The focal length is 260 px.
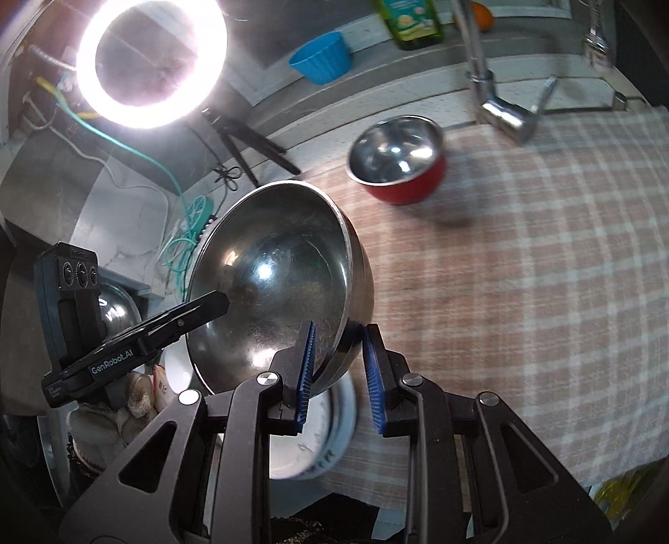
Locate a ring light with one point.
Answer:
[151,62]

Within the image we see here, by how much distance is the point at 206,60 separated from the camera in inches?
9.30

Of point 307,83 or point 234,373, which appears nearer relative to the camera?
point 234,373

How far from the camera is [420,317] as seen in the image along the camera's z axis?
0.23 m

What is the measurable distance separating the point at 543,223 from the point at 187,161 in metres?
0.72

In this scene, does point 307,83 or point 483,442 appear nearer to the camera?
point 483,442

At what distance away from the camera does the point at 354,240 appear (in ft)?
0.40

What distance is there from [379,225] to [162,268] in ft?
2.05

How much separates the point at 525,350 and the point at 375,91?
43.0 cm

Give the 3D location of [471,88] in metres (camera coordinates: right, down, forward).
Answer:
(0.161, -0.208, 0.222)

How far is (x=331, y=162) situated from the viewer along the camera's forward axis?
0.42m

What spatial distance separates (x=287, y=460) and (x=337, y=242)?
223 mm

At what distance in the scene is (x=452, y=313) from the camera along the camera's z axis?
0.710 feet

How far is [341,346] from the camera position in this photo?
0.11m

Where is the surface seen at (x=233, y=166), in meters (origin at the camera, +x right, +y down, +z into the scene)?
(-0.247, -0.237, 0.557)

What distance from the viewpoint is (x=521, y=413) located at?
151mm

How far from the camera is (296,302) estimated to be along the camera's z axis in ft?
0.56

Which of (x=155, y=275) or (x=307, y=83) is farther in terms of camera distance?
(x=155, y=275)
